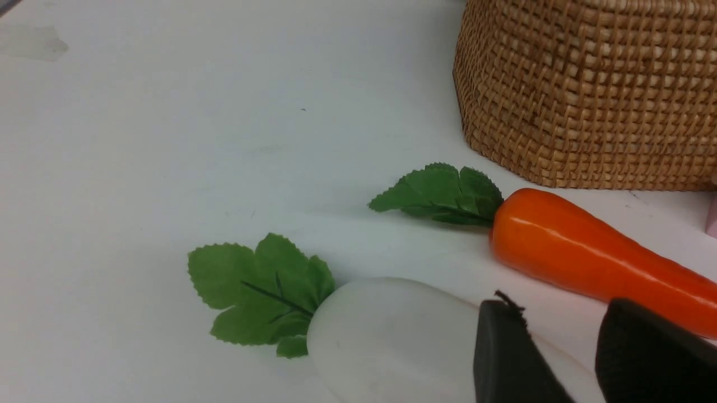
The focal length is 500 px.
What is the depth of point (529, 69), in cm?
28.5
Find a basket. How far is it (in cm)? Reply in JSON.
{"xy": [586, 73], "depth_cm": 26.5}
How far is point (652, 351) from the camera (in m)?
0.10
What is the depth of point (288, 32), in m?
0.45
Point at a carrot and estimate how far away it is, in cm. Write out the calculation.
Position in the image: (551, 241)
Edges: (539, 280), (572, 203)
Size in pixels = √((572 − 539)² + (280 − 203)²) = 84 px
True size ≈ 4.3 cm
Distance from the camera = focal length × true size / size in pixels = 500 × 4.3 / 84 = 25.6 cm
